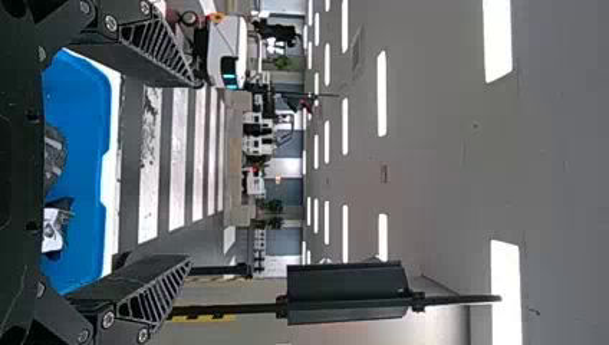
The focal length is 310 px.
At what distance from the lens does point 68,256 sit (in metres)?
0.445

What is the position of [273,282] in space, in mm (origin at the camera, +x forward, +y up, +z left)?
(3104, -1112, 312)

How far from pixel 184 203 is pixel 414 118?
9.699 ft

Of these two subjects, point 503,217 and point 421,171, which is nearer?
point 503,217

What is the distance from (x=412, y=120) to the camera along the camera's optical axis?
12.313ft

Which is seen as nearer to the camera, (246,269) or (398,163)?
(246,269)

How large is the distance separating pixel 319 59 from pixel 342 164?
15.049ft

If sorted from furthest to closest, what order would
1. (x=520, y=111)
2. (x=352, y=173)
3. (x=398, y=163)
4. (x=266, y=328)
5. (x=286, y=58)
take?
(x=286, y=58), (x=352, y=173), (x=398, y=163), (x=266, y=328), (x=520, y=111)

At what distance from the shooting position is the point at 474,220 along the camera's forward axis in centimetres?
252.7

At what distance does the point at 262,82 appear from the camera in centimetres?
964.6

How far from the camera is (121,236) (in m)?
2.235

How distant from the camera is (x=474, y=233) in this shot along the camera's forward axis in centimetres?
250.8

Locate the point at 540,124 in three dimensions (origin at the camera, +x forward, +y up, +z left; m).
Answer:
(1.896, 0.290, -1.453)

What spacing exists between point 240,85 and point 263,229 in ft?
28.671

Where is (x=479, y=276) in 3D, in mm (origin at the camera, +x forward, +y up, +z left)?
(2438, -834, -1376)

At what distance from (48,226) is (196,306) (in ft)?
4.788

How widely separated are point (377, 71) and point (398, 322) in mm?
3890

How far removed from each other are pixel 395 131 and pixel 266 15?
8367mm

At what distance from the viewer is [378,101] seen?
4930 mm

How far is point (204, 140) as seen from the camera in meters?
4.860

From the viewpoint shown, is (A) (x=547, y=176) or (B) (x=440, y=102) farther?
(B) (x=440, y=102)

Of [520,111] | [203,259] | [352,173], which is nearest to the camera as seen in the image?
[520,111]

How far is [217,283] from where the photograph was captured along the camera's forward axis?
9.805 ft
